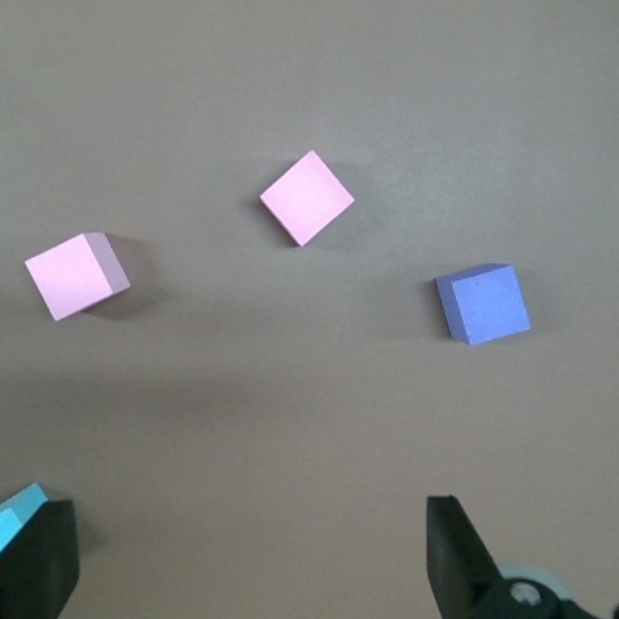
claw tip to the pink block @ 308,194 distance:
39 cm
sideways offset of the light blue block @ 482,301 from fingertips:
right 18 cm
forward gap from fingertips along the gripper's axis to the light blue block @ 482,301:
37 cm
